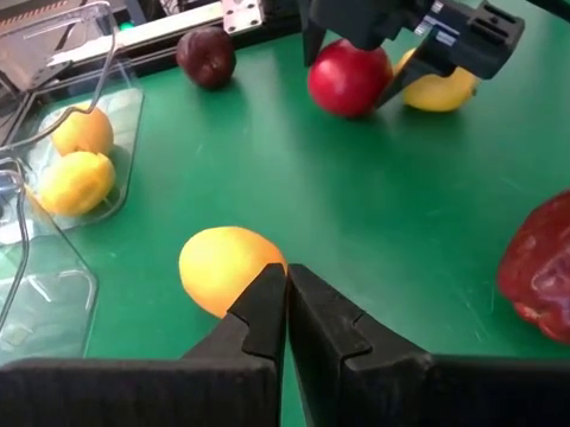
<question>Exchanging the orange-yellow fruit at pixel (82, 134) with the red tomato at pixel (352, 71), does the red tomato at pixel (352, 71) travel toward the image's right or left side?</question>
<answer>left</answer>
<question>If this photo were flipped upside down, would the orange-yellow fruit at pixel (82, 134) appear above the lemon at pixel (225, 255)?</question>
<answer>no</answer>
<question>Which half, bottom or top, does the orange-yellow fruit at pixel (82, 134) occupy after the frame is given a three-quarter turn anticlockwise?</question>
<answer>top</answer>
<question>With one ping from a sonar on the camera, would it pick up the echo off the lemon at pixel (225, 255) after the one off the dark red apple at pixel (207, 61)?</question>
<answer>no</answer>
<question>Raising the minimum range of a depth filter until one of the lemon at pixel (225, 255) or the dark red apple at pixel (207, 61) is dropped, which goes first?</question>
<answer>the lemon</answer>
